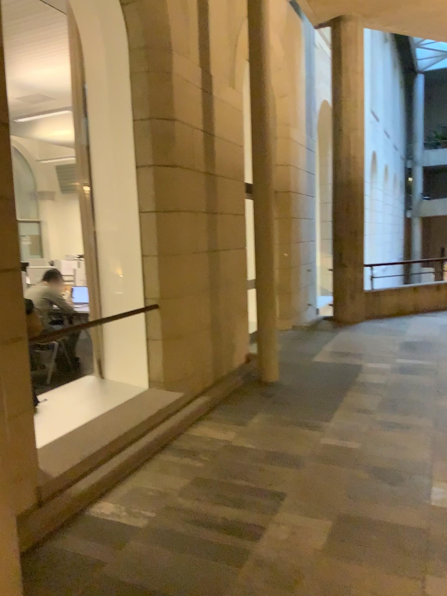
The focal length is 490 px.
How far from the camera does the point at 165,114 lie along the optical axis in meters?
4.30

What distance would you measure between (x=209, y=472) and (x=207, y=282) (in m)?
2.20

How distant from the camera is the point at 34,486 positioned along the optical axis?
2.79 meters

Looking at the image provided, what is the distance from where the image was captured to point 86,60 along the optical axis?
4.61 metres

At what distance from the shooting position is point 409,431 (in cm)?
366

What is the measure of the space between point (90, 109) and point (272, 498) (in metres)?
3.76

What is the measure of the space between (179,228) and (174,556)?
2820 millimetres

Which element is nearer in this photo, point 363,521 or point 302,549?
point 302,549

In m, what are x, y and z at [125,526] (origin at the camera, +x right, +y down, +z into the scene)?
(-0.51, 1.23, 2.58)

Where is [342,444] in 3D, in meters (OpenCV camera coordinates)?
(0.84, 1.07, 3.46)

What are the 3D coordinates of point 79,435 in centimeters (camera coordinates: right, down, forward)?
(-102, 102, 351)

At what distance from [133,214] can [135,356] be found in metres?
1.31

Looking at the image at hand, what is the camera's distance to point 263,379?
4.82 m

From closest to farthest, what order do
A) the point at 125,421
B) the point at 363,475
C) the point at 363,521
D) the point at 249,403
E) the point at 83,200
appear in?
the point at 363,521
the point at 363,475
the point at 125,421
the point at 249,403
the point at 83,200

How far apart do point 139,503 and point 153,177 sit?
267 cm

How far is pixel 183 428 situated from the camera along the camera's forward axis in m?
3.83

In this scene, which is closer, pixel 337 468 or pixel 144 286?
pixel 337 468

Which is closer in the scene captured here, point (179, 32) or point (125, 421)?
point (125, 421)

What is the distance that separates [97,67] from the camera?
14.9ft

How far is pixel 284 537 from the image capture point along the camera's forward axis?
2.44 meters

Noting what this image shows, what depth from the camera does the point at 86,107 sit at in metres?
4.70

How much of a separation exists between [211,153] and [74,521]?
3.59 metres

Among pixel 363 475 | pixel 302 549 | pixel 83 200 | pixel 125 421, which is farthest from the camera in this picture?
pixel 83 200
